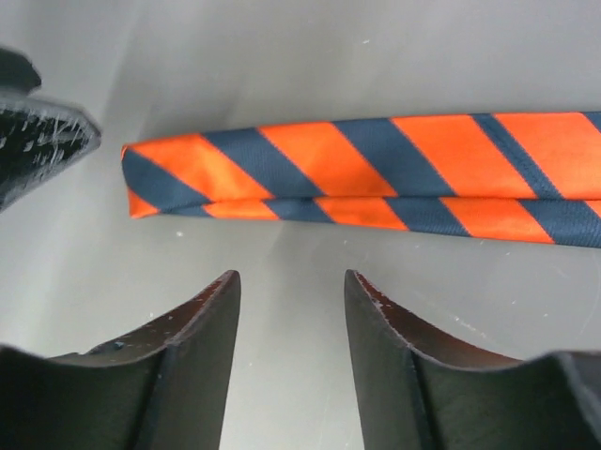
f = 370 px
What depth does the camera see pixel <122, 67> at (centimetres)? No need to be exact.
19 cm
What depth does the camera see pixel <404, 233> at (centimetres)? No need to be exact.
17 cm
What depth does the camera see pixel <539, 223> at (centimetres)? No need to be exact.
15 cm
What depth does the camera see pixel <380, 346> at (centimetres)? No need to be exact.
9 cm
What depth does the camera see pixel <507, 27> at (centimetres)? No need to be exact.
15 cm
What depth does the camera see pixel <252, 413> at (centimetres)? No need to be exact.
20 cm
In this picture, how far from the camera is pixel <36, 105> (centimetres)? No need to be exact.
10 cm
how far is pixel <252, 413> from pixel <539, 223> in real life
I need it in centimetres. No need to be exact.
17 cm
